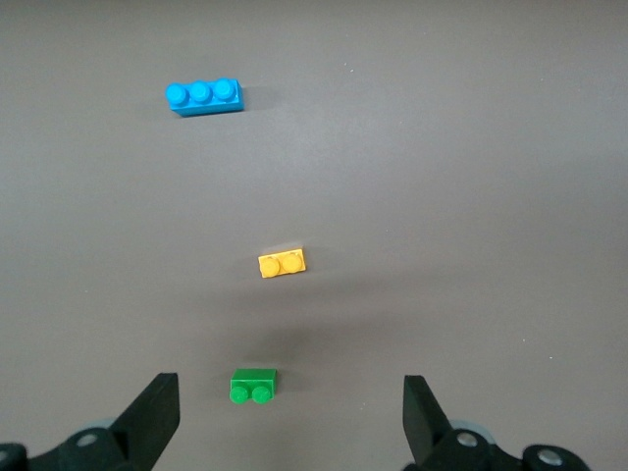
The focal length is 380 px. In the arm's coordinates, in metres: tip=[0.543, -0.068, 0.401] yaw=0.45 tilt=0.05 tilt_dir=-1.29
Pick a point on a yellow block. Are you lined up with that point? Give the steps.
Yellow block: at (278, 264)
Where the gripper would land: (312, 244)
Gap right in the picture ≈ -0.048 m
Gap up in the picture ≈ -0.020 m
Picture right, in the arm's axes = (cos(yaw), sin(yaw)) = (cos(0.45), sin(0.45)) = (0.900, 0.435)
Picture up, in the arm's axes = (-sin(yaw), cos(yaw)) = (-0.435, 0.900)
Move = gap right * picture right + gap up * picture up = -0.048 * (0.900, 0.435) + (-0.020) * (-0.435, 0.900) = (-0.035, -0.039) m
Target = tip + move = (0.543, -0.068) + (-0.035, -0.039) = (0.508, -0.107) m
Distance to move = sqrt((-0.035)^2 + (-0.039)^2) = 0.052 m
Lined up (within 0.02 m)? 0.052 >= 0.02, so no
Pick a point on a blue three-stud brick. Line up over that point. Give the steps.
Blue three-stud brick: at (201, 97)
Where the gripper would land: (312, 244)
Gap right in the picture ≈ -0.141 m
Gap up in the picture ≈ 0.207 m
Picture right, in the arm's axes = (cos(yaw), sin(yaw)) = (cos(0.45), sin(0.45)) = (0.900, 0.435)
Picture up, in the arm's axes = (-sin(yaw), cos(yaw)) = (-0.435, 0.900)
Move = gap right * picture right + gap up * picture up = -0.141 * (0.900, 0.435) + 0.207 * (-0.435, 0.900) = (-0.217, 0.125) m
Target = tip + move = (0.543, -0.068) + (-0.217, 0.125) = (0.326, 0.057) m
Distance to move = sqrt((-0.217)^2 + 0.125^2) = 0.250 m
Lined up to begin with (within 0.02 m)? 0.250 >= 0.02, so no
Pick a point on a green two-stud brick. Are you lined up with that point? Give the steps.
Green two-stud brick: at (256, 385)
Where the gripper would land: (312, 244)
Gap right in the picture ≈ -0.086 m
Gap up in the picture ≈ -0.202 m
Picture right, in the arm's axes = (cos(yaw), sin(yaw)) = (cos(0.45), sin(0.45)) = (0.900, 0.435)
Picture up, in the arm's axes = (-sin(yaw), cos(yaw)) = (-0.435, 0.900)
Move = gap right * picture right + gap up * picture up = -0.086 * (0.900, 0.435) + (-0.202) * (-0.435, 0.900) = (0.010, -0.219) m
Target = tip + move = (0.543, -0.068) + (0.010, -0.219) = (0.553, -0.287) m
Distance to move = sqrt(0.010^2 + (-0.219)^2) = 0.219 m
Lined up (within 0.02 m)? 0.219 >= 0.02, so no
